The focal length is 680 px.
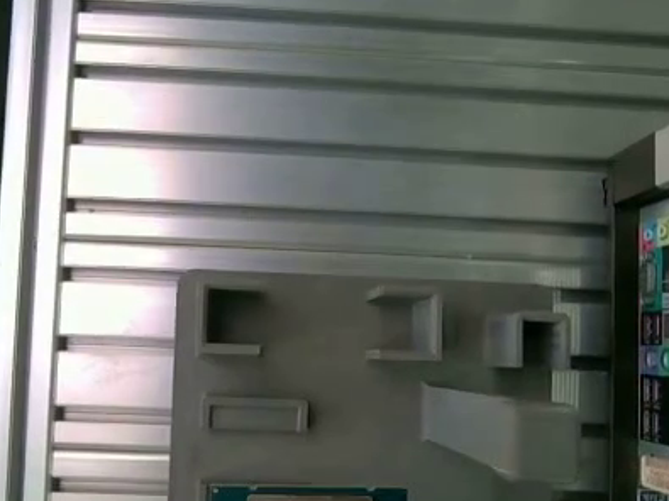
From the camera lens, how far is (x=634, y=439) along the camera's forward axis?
0.39 metres

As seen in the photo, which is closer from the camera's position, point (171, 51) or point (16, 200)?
point (16, 200)

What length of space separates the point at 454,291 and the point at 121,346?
0.641 ft

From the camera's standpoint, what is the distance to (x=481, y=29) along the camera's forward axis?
1.417 ft

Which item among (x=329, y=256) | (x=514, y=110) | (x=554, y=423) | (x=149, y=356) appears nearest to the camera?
(x=554, y=423)

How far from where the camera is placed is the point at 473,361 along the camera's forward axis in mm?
393

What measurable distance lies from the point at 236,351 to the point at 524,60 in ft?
0.83

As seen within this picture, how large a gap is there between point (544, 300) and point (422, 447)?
0.11m

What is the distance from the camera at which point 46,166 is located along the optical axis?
38.1 centimetres

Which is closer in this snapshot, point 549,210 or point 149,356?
point 149,356

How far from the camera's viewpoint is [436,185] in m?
0.41

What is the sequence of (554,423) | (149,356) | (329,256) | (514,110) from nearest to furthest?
(554,423), (149,356), (329,256), (514,110)

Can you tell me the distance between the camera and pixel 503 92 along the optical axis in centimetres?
43.0

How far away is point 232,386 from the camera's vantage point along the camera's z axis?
0.37m

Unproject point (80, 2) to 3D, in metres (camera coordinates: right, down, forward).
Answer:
(-0.152, -0.149, 0.403)

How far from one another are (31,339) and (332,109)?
0.22 metres

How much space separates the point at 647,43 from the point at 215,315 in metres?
0.31

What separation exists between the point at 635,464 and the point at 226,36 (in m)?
0.34

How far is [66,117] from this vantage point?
38.7 cm

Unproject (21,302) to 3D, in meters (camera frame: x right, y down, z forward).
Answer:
(-0.179, 0.029, 0.367)

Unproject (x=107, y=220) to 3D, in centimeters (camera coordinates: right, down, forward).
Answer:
(-13.2, -1.7, 38.3)

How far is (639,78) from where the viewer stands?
0.44 meters
